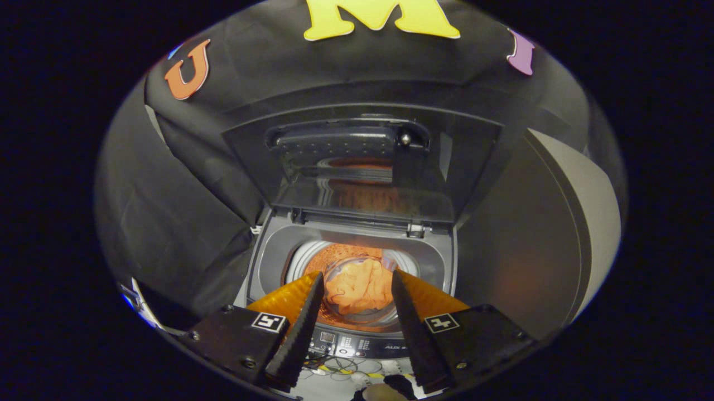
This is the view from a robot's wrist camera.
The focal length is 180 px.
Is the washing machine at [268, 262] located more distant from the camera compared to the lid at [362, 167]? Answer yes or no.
Yes.

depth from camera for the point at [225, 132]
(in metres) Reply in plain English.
The point at [225, 132] lies at roughly 0.175 metres from the camera.

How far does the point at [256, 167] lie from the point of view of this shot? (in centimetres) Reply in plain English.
The z-distance from the camera to the point at [256, 167] is 23.4 centimetres.

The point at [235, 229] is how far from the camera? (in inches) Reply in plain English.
The camera is separated from the point at [235, 229] by 35.9 inches.

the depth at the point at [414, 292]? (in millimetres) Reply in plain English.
The point at [414, 292] has a depth from the camera of 104 millimetres.

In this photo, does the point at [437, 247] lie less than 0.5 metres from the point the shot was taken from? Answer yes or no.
Yes.

